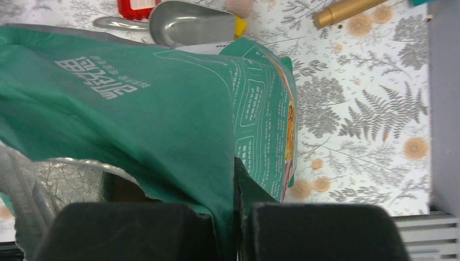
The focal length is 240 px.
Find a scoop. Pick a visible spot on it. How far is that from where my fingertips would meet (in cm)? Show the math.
Where the fingertips would meet: at (230, 162), depth ≈ 14.9 cm
Scoop: at (187, 24), depth ≈ 40.9 cm
Ahead = object depth - fingertip depth = 40.9 - 14.9 = 26.0 cm
Right of the fingertips ≈ -7.8 cm
Down from the fingertips ≈ -20.9 cm
Total distance = √(ahead² + right² + down²) = √(26.0² + (-7.8)² + (-20.9)²) = 34.3 cm
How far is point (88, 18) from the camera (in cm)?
41.4
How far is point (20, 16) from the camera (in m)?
0.419
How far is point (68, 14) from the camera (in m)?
0.415
